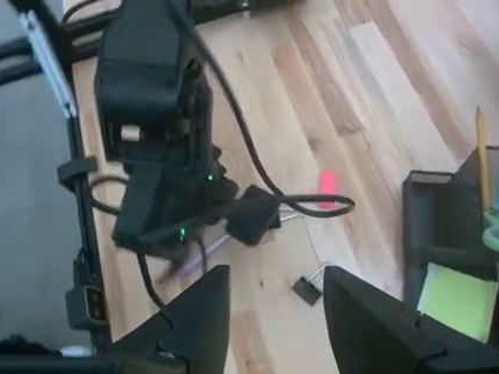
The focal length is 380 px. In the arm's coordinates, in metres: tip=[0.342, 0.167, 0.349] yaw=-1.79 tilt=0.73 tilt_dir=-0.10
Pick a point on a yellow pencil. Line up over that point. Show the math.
Yellow pencil: pixel (484, 199)
Where the gripper would land: (284, 340)
Gap right in the picture ~ 0.212 m
Gap up in the picture ~ 0.133 m
Picture right, in the arm's axes = (cos(yaw), sin(yaw)) = (cos(-1.79), sin(-1.79)) = (-0.217, -0.976)
Picture up, in the arm's axes = (-sin(yaw), cos(yaw)) = (0.976, -0.217)
Move = gap right * picture right + gap up * picture up = 0.212 * (-0.217, -0.976) + 0.133 * (0.976, -0.217) = (0.084, -0.236) m
New position = tip + move = (0.342, 0.167) + (0.084, -0.236) = (0.426, -0.069) m
Distance to move = sqrt(0.084**2 + (-0.236)**2) = 0.251 m
Lined up already (within 0.02 m)? 0.251 >= 0.02, so no
